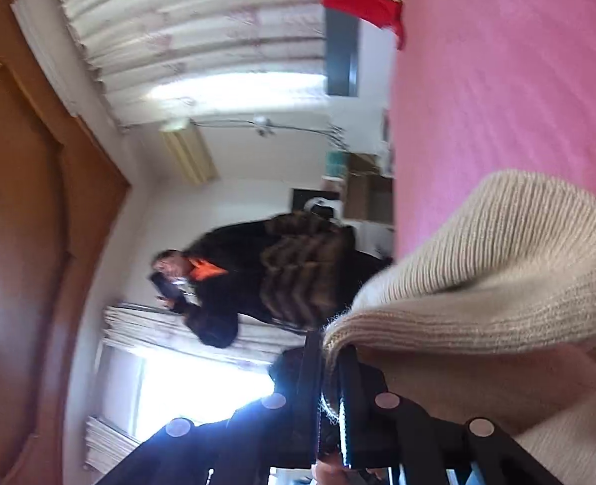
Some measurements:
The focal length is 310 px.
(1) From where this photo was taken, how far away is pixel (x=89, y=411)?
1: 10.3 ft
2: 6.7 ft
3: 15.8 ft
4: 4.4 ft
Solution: 2
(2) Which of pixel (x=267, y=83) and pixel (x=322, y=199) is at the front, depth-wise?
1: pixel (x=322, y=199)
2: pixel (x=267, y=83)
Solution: 2
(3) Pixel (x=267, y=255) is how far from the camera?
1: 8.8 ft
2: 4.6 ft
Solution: 2
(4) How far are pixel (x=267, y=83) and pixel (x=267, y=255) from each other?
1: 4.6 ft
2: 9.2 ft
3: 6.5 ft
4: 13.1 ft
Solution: 1
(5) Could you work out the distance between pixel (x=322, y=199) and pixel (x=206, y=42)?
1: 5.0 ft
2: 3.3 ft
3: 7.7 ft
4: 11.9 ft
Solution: 1
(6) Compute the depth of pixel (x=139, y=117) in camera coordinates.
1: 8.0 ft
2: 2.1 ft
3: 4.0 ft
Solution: 1
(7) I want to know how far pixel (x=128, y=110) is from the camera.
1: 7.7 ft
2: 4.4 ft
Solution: 1
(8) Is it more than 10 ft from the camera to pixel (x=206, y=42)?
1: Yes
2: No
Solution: 2
